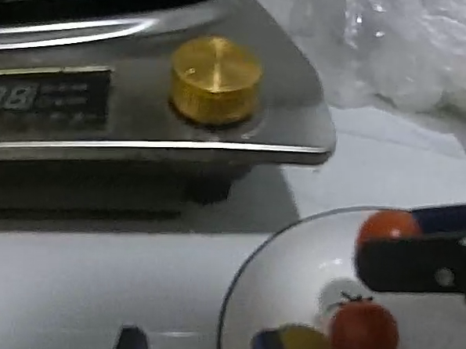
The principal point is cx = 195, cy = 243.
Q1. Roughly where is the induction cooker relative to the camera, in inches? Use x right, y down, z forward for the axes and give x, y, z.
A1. (-2.0, -2.0, 8.1)

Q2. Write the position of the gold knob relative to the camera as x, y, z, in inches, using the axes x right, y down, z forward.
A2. (0.3, -2.3, 7.4)

